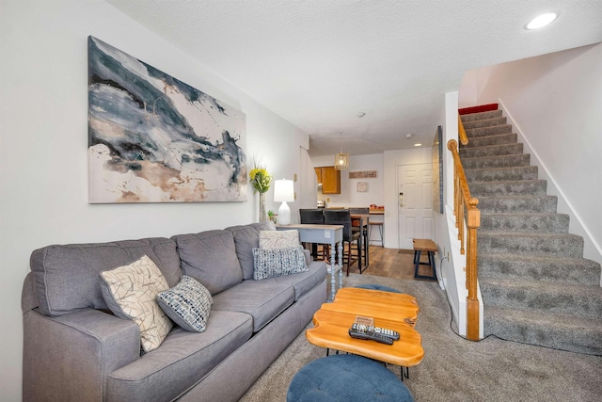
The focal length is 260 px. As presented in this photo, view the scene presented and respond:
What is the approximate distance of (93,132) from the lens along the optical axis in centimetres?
158

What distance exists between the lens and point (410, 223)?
6246 mm

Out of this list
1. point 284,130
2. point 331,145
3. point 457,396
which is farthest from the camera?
point 331,145

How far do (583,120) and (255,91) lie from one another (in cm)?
322

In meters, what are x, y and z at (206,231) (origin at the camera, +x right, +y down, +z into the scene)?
(-0.86, 0.27, 2.35)

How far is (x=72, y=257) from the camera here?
4.26ft

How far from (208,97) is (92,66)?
0.96m

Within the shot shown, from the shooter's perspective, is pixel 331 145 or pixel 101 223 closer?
pixel 101 223

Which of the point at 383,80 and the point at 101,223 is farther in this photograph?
the point at 383,80

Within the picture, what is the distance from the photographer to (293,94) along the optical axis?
309 centimetres

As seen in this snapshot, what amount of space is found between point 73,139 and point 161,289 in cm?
102

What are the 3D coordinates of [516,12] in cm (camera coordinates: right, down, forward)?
(149, -129, 178)

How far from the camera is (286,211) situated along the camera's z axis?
128 inches

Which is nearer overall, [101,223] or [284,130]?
[101,223]

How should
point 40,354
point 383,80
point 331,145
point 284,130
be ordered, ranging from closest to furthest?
point 40,354 → point 383,80 → point 284,130 → point 331,145

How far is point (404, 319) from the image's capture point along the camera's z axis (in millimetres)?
1502

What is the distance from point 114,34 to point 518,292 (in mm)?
3744

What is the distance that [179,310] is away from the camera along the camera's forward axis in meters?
1.31

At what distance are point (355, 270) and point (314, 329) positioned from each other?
10.00ft

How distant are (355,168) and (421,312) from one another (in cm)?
489

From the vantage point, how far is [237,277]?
7.14 feet

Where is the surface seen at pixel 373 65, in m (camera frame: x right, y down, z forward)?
(0.70, -1.29, 2.47)

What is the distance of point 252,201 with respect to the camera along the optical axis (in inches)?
125
